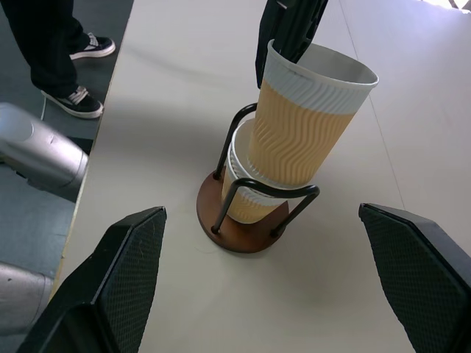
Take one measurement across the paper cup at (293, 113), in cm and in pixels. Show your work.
Real size: about 5.8 cm
Edges: (258, 107), (347, 124)
Size in the image = sqrt((347 - 258)^2 + (124 - 107)^2) = 91 px
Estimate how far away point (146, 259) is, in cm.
8.2
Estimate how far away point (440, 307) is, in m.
0.064
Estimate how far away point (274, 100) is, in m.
0.178
